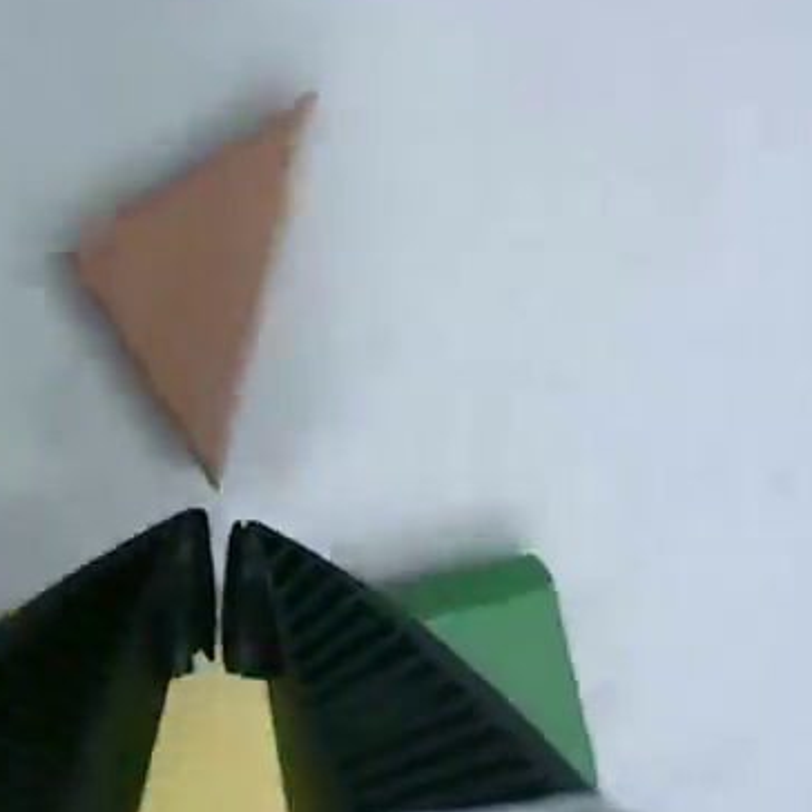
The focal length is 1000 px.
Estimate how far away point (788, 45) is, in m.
0.124
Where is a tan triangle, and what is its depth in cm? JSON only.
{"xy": [206, 273], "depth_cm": 12.6}
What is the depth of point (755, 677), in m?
0.143
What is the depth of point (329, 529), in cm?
13.6
